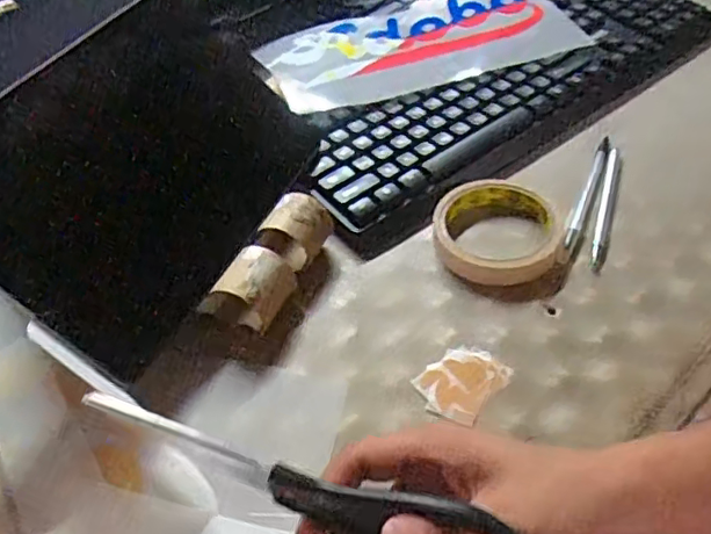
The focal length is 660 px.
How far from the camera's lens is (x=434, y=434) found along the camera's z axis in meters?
0.294

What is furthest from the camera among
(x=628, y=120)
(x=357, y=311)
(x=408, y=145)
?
(x=628, y=120)

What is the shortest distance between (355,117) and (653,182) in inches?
9.71

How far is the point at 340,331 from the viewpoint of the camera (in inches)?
17.47

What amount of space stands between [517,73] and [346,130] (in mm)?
169

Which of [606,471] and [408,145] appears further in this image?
[408,145]

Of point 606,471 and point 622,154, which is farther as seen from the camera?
point 622,154

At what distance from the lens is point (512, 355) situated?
16.60 inches

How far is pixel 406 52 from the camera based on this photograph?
62.3 centimetres

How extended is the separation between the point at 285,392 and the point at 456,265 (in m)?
0.157

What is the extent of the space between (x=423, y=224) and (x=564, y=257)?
106mm

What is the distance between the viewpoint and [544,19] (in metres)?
0.645

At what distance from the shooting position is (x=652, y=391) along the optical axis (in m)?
0.395

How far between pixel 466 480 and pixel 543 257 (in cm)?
22.1

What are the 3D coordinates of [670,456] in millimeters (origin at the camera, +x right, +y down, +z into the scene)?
(141, 85, 297)

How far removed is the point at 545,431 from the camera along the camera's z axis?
1.262 ft

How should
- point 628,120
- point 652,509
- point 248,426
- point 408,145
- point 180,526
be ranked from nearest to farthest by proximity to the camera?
point 652,509, point 180,526, point 248,426, point 408,145, point 628,120

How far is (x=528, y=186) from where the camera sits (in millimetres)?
519

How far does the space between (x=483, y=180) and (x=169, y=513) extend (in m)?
0.326

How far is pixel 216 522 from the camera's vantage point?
0.344 metres

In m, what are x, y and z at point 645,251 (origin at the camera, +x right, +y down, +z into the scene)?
(0.210, -0.011, 0.479)

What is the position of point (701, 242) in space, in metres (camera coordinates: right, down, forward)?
(0.251, -0.018, 0.482)

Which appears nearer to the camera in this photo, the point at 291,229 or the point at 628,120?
the point at 291,229
